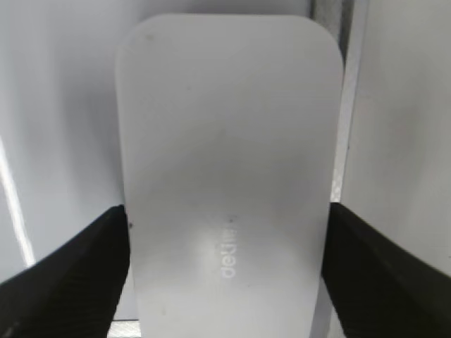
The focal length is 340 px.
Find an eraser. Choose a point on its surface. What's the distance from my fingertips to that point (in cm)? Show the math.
Where the fingertips would meet: at (223, 228), depth ~ 12.1 cm
Eraser: at (225, 162), depth ~ 10.2 cm
Forward = object depth - fingertip depth = 10.2 - 12.1 = -1.9 cm
Right of the fingertips ~ 0.1 cm
Down from the fingertips ~ -2.4 cm
Total distance = sqrt(forward**2 + right**2 + down**2) = sqrt((-1.9)**2 + 0.1**2 + (-2.4)**2) = 3.1 cm
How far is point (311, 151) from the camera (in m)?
0.105
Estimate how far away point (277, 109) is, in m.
0.100
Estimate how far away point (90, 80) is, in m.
0.133
